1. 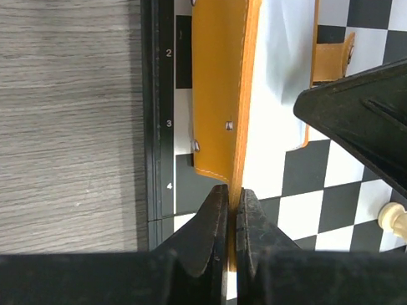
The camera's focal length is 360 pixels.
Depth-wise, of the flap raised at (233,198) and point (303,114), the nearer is the flap raised at (233,198).
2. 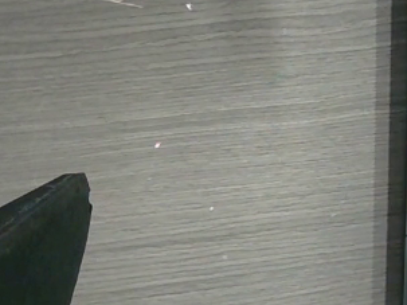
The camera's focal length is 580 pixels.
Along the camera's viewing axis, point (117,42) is 29.1 centimeters out.
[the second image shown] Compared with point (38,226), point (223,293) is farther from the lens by 21.4 centimeters.
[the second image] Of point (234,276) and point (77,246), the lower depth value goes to point (77,246).
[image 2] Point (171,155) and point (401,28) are 13.8 centimeters apart.
